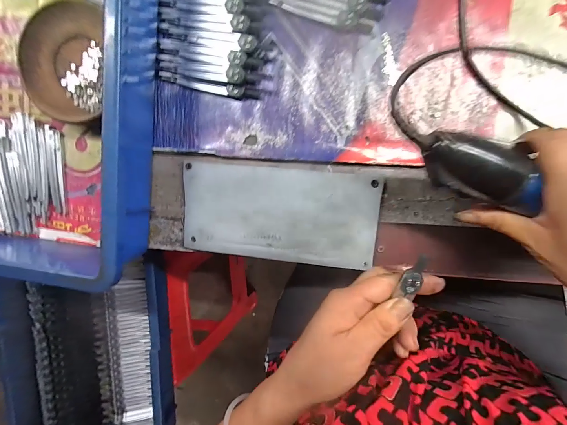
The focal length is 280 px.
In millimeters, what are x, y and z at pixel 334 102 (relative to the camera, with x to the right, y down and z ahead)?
(51, -108, 277)

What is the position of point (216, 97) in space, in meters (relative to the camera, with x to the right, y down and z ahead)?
(-0.069, -0.120, 0.290)

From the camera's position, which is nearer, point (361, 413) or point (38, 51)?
point (361, 413)

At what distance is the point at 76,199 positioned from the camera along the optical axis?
0.32 meters

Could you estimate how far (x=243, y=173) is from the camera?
28.6cm

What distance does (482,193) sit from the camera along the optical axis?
20.2cm

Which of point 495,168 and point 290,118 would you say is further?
point 290,118

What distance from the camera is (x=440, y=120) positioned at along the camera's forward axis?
266mm

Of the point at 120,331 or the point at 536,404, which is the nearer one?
the point at 536,404

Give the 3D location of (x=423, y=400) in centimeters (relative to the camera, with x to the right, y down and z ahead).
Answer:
(10.0, 13.4, 20.0)

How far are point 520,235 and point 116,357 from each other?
59.1cm

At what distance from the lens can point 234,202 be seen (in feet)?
0.96

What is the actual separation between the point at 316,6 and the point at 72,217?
0.34 m

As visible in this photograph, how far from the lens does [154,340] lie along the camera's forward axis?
1.461 ft

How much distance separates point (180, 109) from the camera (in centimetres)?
29.7

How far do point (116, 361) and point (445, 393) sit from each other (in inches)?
20.19

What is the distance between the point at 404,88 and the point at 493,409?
0.861ft

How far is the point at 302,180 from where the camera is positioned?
0.923 ft

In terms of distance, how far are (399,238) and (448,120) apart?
121 millimetres

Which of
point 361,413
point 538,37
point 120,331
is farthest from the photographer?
point 120,331

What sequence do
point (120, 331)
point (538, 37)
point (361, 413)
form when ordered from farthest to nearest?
point (120, 331) → point (538, 37) → point (361, 413)

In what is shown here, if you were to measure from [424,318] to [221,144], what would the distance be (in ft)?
1.01

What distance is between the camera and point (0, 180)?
304mm
